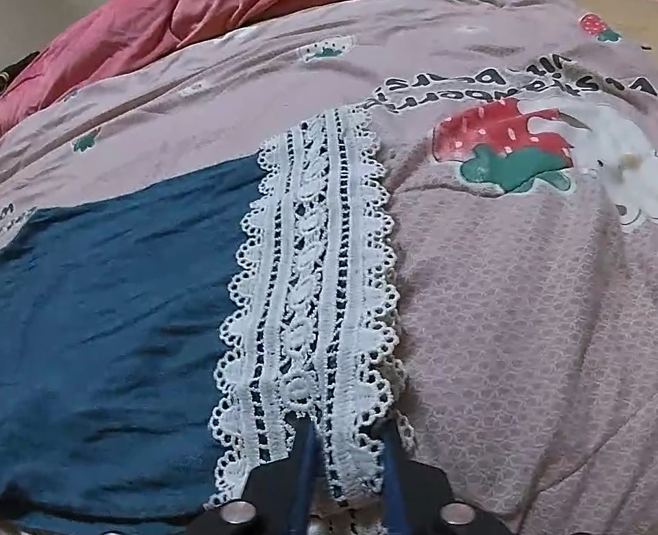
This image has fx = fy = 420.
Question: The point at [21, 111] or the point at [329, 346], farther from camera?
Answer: The point at [21, 111]

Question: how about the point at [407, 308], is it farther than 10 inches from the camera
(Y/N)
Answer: N

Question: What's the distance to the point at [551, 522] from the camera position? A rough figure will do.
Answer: Approximately 4 inches

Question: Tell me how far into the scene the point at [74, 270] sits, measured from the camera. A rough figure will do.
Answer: Approximately 9 inches

